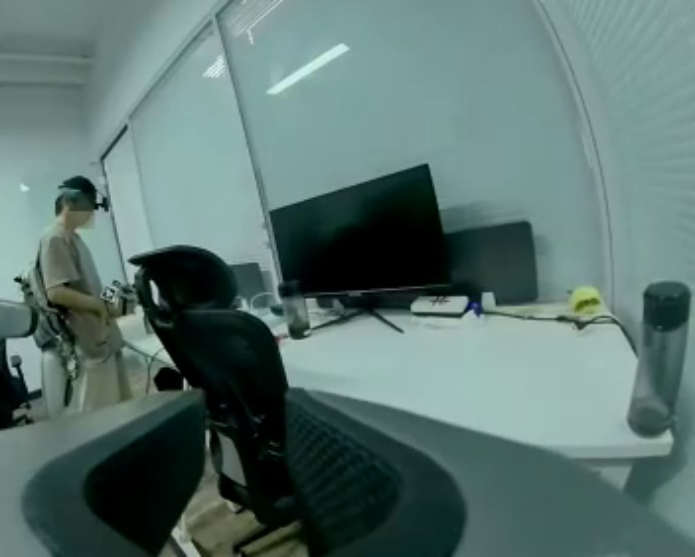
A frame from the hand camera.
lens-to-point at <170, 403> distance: 0.09m
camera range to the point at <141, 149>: 1.88m
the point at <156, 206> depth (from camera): 1.93m
